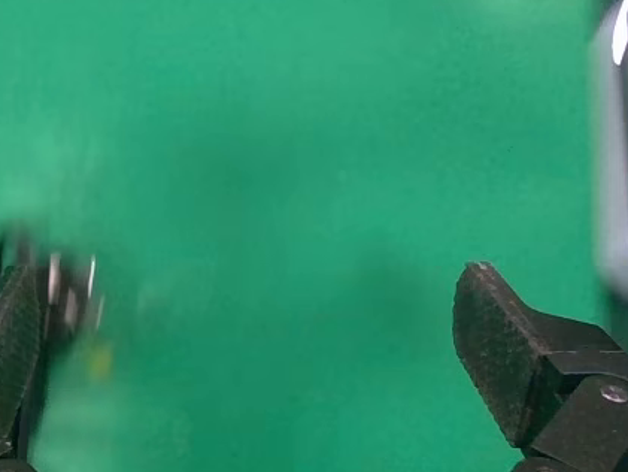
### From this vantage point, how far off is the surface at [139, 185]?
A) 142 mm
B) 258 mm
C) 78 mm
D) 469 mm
B

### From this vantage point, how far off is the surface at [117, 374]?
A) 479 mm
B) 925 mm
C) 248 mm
C

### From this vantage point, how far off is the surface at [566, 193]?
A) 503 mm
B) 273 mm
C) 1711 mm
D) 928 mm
B

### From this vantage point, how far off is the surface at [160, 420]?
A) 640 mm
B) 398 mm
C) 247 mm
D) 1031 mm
C

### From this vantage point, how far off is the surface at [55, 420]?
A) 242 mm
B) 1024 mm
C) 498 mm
A

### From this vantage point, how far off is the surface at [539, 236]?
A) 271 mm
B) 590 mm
A

